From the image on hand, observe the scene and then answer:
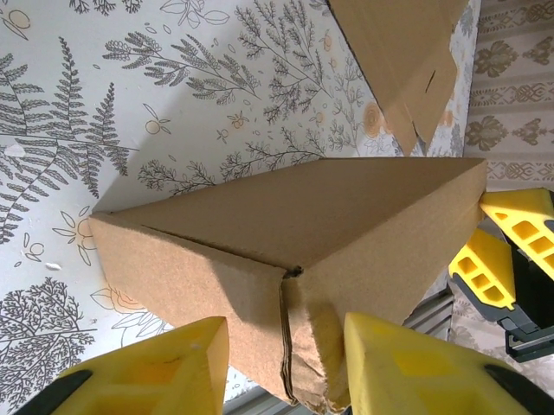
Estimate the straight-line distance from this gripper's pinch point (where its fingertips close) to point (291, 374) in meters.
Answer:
0.012

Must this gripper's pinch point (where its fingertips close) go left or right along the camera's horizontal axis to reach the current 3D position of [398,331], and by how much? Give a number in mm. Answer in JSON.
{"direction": "right", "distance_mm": 26}

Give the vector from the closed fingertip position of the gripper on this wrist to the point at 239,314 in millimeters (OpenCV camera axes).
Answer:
(-14, -3, 7)

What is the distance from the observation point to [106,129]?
0.588 ft

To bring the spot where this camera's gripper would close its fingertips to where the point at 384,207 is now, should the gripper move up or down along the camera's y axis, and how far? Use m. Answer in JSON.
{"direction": "up", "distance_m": 0.034}

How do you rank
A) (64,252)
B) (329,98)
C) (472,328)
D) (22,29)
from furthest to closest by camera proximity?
(472,328), (329,98), (64,252), (22,29)

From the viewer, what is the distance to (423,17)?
416 millimetres

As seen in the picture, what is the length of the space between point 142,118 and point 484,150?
25.97 inches

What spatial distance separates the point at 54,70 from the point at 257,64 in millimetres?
134

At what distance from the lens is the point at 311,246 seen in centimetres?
9.7

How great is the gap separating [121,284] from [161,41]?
0.456 feet

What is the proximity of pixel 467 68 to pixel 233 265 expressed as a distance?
662 mm

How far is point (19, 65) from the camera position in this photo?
0.150m

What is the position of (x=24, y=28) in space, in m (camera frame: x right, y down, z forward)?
(-0.115, -0.080, 0.150)

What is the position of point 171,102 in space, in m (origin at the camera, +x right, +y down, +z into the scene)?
(-0.066, -0.064, 0.204)

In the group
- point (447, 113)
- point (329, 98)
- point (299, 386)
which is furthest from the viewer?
point (447, 113)

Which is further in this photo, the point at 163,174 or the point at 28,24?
the point at 163,174

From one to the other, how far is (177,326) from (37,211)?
0.299 ft

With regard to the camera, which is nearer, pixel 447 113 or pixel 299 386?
pixel 299 386

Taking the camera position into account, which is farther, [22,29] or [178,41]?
[178,41]

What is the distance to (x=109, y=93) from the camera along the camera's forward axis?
0.178 metres

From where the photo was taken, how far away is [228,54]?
229mm

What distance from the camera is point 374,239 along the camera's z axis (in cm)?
10.7

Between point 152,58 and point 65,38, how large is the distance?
0.144ft

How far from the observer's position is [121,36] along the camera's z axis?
179mm

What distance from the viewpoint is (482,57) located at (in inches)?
25.76

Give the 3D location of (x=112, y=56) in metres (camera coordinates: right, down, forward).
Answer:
(-0.089, -0.080, 0.177)
